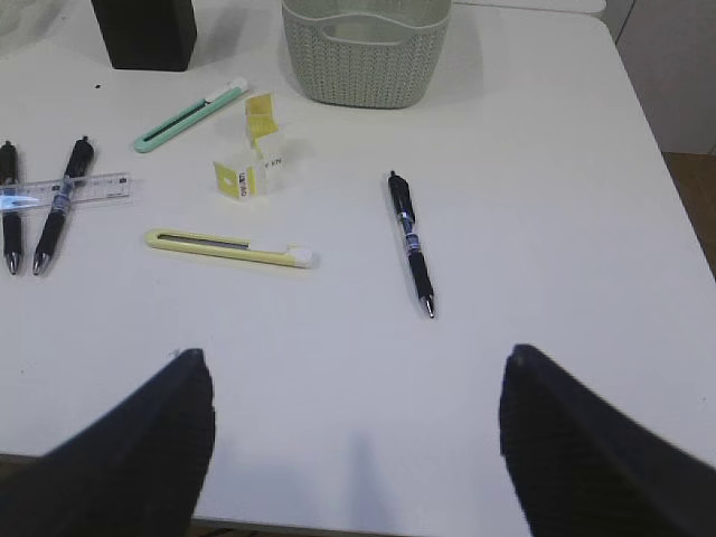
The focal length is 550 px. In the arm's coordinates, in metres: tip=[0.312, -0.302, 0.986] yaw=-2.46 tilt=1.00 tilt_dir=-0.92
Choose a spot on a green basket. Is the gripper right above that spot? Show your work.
Green basket: at (361, 53)
Spot straight below the gripper: (327, 509)
Gap right in the image ≈ 0.025 m
Gap up in the image ≈ 0.355 m
Image right, in the arm's axes = (cos(yaw), sin(yaw)) = (cos(-2.46), sin(-2.46)) = (-0.777, -0.630)
Image up, in the arm's axes = (-sin(yaw), cos(yaw)) = (0.630, -0.777)
Move = gap right × image right + gap up × image up = 0.025 × (-0.777, -0.630) + 0.355 × (0.630, -0.777) = (0.204, -0.292) m
Target = tip + move = (0.312, -0.302) + (0.204, -0.292) = (0.516, -0.594) m
Distance to move = √(0.204² + (-0.292)²) = 0.356 m
Lined up (within 0.02 m)? 0.356 ≥ 0.02, so no
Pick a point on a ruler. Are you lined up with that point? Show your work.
Ruler: at (20, 196)
Spot straight below the gripper: (327, 509)
Gap right in the image ≈ -0.238 m
Gap up in the image ≈ 0.225 m
Image right, in the arm's axes = (cos(yaw), sin(yaw)) = (cos(-2.46), sin(-2.46)) = (-0.777, -0.630)
Image up, in the arm's axes = (-sin(yaw), cos(yaw)) = (0.630, -0.777)
Move = gap right × image right + gap up × image up = -0.238 × (-0.777, -0.630) + 0.225 × (0.630, -0.777) = (0.327, -0.025) m
Target = tip + move = (0.312, -0.302) + (0.327, -0.025) = (0.639, -0.327) m
Distance to move = √(0.327² + (-0.025)²) = 0.328 m
Lined up (within 0.02 m)? 0.328 ≥ 0.02, so no
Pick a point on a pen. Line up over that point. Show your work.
Pen: at (398, 185)
Spot straight below the gripper: (327, 509)
Gap right in the image ≈ 0.057 m
Gap up in the image ≈ 0.248 m
Image right, in the arm's axes = (cos(yaw), sin(yaw)) = (cos(-2.46), sin(-2.46)) = (-0.777, -0.630)
Image up, in the arm's axes = (-sin(yaw), cos(yaw)) = (0.630, -0.777)
Move = gap right × image right + gap up × image up = 0.057 × (-0.777, -0.630) + 0.248 × (0.630, -0.777) = (0.112, -0.229) m
Target = tip + move = (0.312, -0.302) + (0.112, -0.229) = (0.424, -0.531) m
Distance to move = √(0.112² + (-0.229)²) = 0.255 m
Lined up already (within 0.02 m)? 0.255 ≥ 0.02, so no
